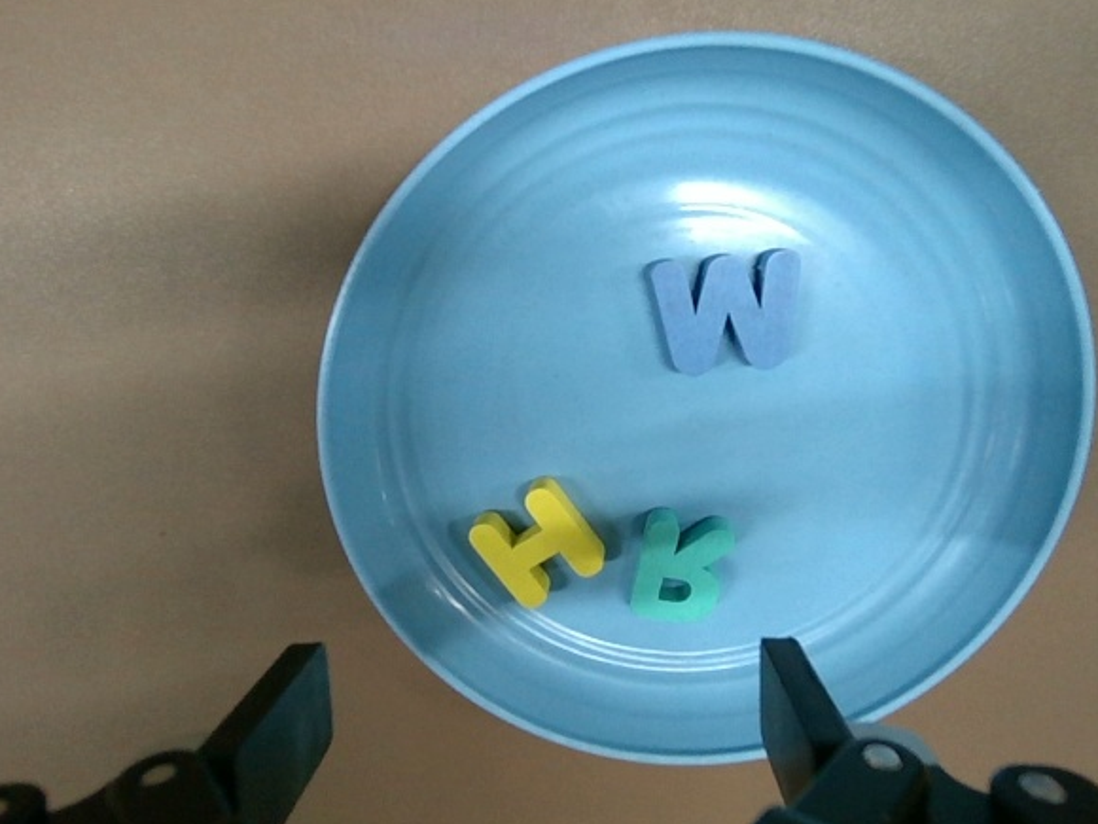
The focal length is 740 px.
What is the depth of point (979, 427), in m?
0.201
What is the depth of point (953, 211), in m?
0.182
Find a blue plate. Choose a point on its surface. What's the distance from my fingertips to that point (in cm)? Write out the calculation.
Where the fingertips would meet: at (546, 650), depth ≈ 16.4 cm
Blue plate: at (421, 268), depth ≈ 18.5 cm
Ahead = object depth - fingertip depth = 18.5 - 16.4 = 2.1 cm
Right of the fingertips ≈ -3.3 cm
Down from the fingertips ≈ -8.9 cm
Total distance = √(ahead² + right² + down²) = √(2.1² + (-3.3)² + (-8.9)²) = 9.7 cm
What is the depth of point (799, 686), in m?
0.126
